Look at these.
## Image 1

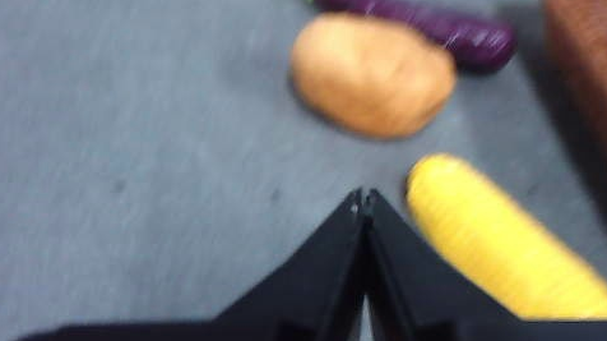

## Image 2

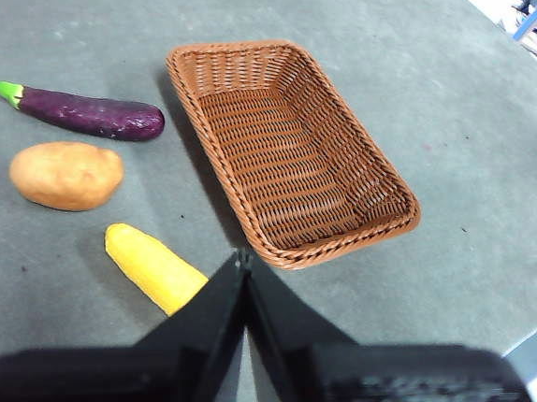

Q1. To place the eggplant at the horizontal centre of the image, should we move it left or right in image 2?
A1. Right

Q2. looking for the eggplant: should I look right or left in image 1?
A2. Right

